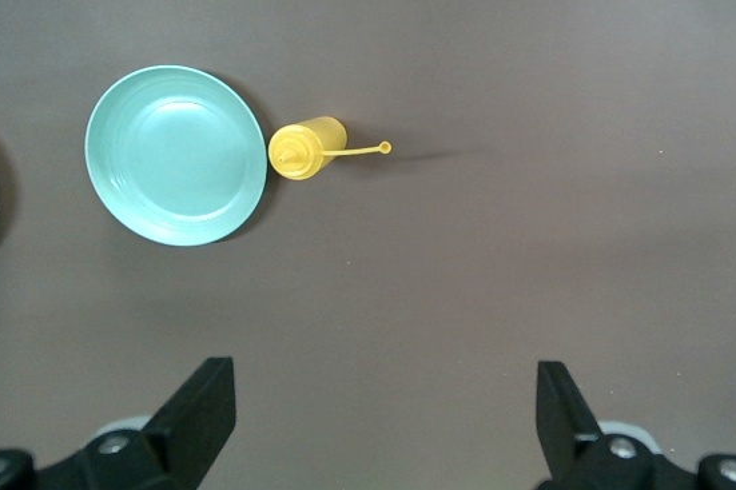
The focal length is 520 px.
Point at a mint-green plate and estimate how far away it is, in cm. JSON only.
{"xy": [175, 154], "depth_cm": 57.9}
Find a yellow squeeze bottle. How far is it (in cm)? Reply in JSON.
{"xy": [305, 148], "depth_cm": 43.1}
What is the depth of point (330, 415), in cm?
64.6
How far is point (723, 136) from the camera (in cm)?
57.9
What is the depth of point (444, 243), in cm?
60.2
